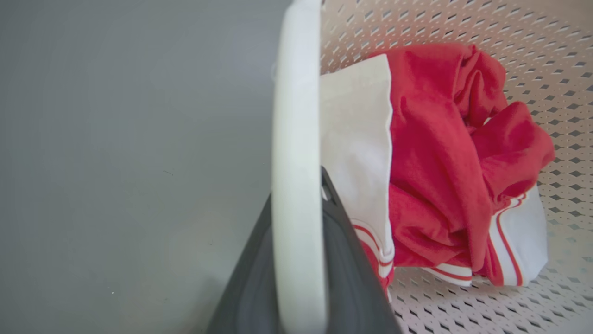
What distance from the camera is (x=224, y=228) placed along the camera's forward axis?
1.211 ft

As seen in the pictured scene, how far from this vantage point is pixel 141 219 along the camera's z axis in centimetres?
34.4

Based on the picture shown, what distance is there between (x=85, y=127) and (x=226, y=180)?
9.31 inches

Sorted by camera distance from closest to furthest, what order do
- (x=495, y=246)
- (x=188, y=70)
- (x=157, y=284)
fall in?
(x=495, y=246) < (x=157, y=284) < (x=188, y=70)

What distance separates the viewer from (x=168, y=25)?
15.29 inches

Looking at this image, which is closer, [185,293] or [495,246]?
[495,246]

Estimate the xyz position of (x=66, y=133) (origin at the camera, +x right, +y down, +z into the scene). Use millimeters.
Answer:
(-360, -40, 339)

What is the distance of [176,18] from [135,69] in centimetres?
11.7

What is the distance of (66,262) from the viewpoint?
11.95 inches

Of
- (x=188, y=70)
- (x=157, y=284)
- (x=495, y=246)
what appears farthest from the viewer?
(x=188, y=70)

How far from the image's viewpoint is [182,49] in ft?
1.28

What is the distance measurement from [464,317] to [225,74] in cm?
43.8

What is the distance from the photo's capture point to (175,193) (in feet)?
1.20

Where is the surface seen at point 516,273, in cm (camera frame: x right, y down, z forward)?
(16.2, 8.3, 15.6)

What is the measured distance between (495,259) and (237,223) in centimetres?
32.7

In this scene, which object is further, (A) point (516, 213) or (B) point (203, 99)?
(B) point (203, 99)

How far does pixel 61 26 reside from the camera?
348mm

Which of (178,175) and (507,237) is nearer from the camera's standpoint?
(507,237)

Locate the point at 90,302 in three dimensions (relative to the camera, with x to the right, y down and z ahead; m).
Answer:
(-0.246, 0.172, 0.255)

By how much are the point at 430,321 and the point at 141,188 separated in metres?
0.40

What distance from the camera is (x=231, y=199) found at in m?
0.38

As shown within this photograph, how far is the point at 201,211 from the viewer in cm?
36.7

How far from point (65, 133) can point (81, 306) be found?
25.6 centimetres
